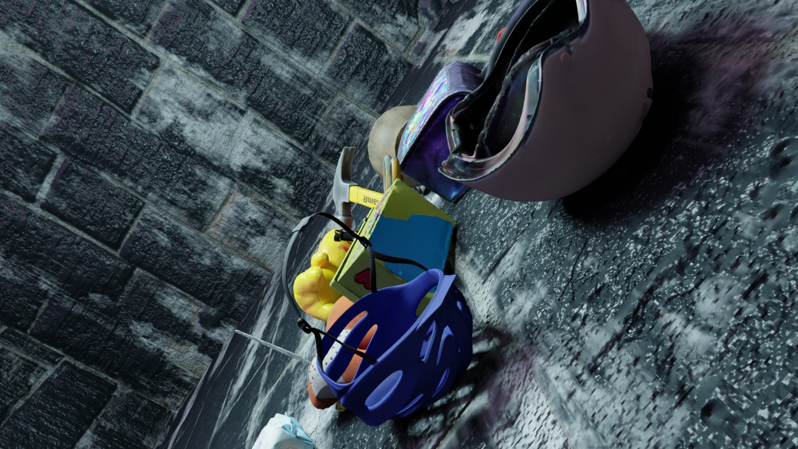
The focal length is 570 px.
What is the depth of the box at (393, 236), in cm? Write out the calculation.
Endpoints: (423, 196), (353, 301)
Real size: about 17.4 cm
Apparent size = sqrt((423 - 353)^2 + (301 - 196)^2) = 126 px
Depth = focal length * real size / apparent size = 570 * 17.4 / 126 = 78.7 cm
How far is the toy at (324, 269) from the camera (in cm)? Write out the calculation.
Endpoints: (347, 241), (304, 312)
Real size: about 16.0 cm
Apparent size = sqrt((347 - 304)^2 + (312 - 241)^2) = 83 px
Depth = focal length * real size / apparent size = 570 * 16.0 / 83 = 109.9 cm
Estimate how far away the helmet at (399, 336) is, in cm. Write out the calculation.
Endpoints: (367, 239), (367, 425)
Real size: about 19.2 cm
Apparent size = 425 - 239 = 186 px
Depth = focal length * real size / apparent size = 570 * 19.2 / 186 = 58.8 cm
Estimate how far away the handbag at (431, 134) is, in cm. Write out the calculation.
Endpoints: (464, 62), (447, 200)
Real size: about 23.3 cm
Apparent size = sqrt((464 - 447)^2 + (200 - 62)^2) = 139 px
Depth = focal length * real size / apparent size = 570 * 23.3 / 139 = 95.5 cm
